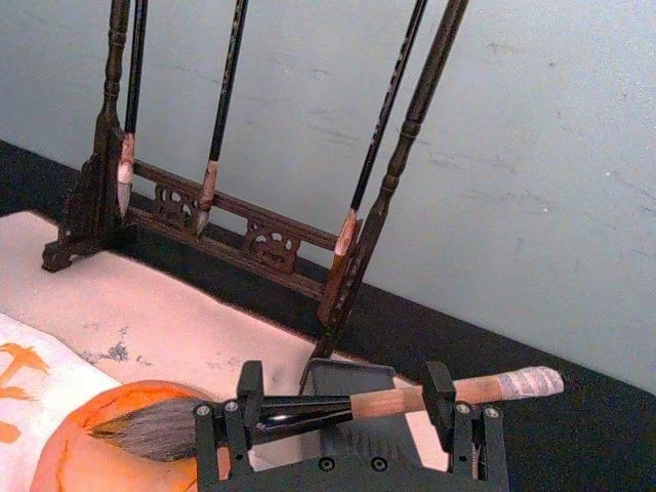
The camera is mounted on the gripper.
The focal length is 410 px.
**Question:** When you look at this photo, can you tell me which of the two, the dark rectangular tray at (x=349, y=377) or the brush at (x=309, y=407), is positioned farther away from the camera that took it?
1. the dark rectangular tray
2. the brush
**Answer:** 1.

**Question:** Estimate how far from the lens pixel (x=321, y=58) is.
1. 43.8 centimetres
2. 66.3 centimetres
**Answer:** 1.

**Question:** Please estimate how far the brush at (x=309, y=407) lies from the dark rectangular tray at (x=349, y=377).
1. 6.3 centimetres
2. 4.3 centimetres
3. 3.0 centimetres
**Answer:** 1.

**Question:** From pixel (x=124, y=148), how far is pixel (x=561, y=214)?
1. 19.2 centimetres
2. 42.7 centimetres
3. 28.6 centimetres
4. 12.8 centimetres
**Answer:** 2.

